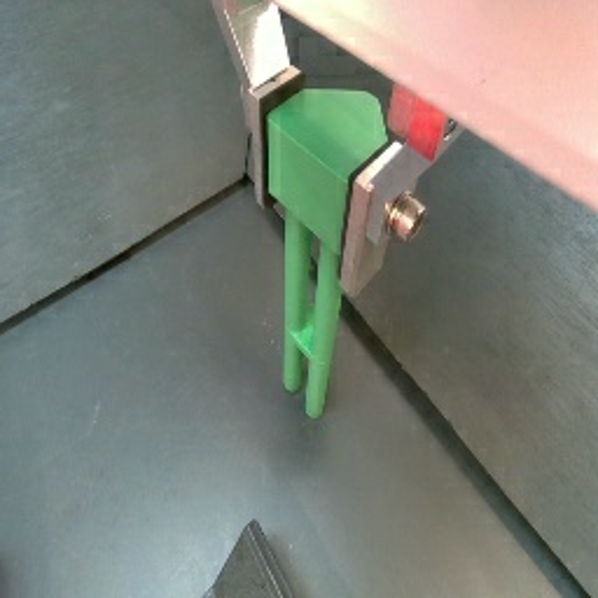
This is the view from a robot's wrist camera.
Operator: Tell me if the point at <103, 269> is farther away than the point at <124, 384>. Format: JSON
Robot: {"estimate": true}
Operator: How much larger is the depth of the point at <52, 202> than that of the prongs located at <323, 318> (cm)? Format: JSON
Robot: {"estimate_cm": 10.8}
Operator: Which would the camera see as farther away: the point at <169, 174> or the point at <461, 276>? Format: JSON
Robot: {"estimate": "point at <169, 174>"}
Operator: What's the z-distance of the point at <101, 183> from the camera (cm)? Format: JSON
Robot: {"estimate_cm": 29.0}
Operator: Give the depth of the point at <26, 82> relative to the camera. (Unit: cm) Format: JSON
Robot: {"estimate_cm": 26.5}
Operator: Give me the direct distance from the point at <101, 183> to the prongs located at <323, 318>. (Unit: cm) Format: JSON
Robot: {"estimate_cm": 22.0}
